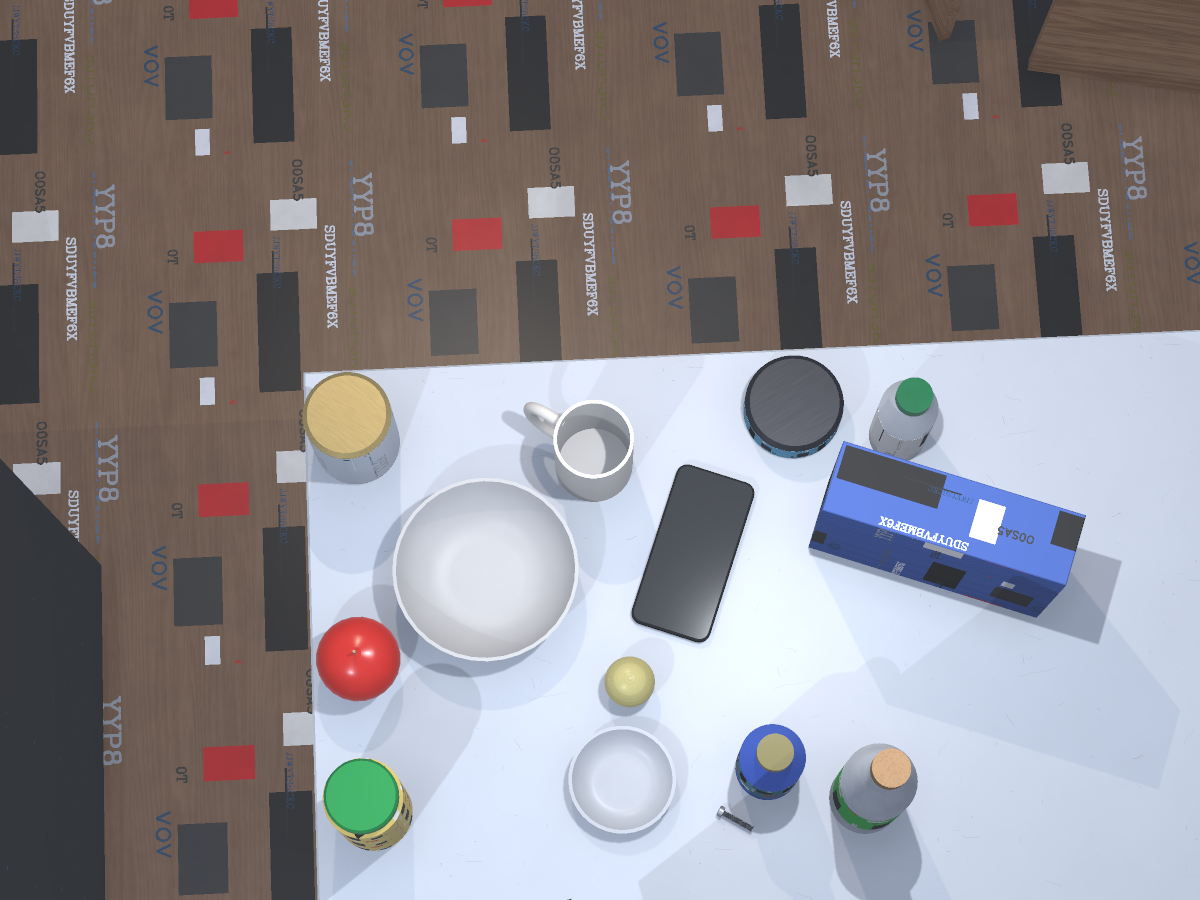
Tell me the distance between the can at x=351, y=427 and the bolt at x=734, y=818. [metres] About 0.46 m.
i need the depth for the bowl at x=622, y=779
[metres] About 2.43 m.
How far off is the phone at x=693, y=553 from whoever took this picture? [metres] About 2.46 m.
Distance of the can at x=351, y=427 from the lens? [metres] About 2.38 m.
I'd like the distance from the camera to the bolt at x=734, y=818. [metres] About 2.42 m.
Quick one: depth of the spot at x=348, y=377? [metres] About 2.39 m.
